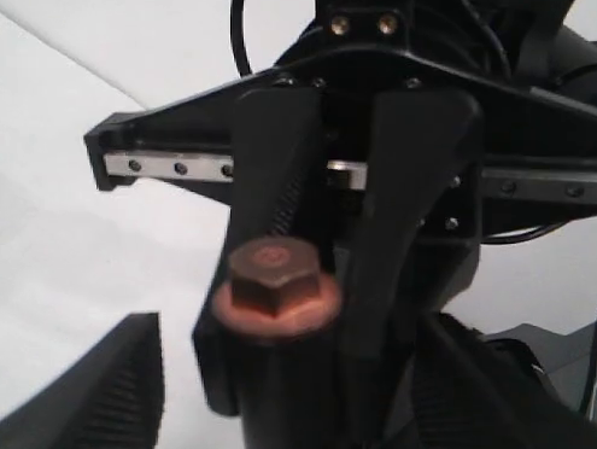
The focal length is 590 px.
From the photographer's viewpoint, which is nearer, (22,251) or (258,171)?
(258,171)

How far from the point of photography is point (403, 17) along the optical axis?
0.14m

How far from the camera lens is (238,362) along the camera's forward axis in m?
0.10

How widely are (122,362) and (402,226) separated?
0.06m

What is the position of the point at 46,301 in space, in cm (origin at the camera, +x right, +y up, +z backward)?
(-18.3, -5.6, -43.3)

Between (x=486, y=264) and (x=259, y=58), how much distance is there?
35.6cm

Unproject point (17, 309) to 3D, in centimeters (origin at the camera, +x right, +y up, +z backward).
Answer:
(-19.5, -5.9, -41.5)

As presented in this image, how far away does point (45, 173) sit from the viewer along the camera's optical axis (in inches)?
20.77

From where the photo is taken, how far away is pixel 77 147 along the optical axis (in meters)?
0.58

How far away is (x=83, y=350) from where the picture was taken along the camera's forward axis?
0.42 meters

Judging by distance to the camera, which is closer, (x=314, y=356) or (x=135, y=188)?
(x=314, y=356)

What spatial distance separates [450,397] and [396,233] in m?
0.03

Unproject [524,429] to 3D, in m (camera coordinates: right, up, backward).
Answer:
(0.028, -0.026, -0.078)

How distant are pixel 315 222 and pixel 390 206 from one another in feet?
0.07

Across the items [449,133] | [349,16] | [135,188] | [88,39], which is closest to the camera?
[449,133]

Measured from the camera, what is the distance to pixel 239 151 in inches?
5.09

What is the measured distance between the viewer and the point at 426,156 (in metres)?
0.12

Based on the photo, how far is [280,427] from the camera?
10.7cm

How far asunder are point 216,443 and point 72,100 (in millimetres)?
396

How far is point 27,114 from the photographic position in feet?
1.88

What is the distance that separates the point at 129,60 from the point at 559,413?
2.200ft

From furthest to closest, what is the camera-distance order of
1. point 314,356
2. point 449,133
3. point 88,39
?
point 88,39
point 449,133
point 314,356

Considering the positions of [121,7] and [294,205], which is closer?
[294,205]
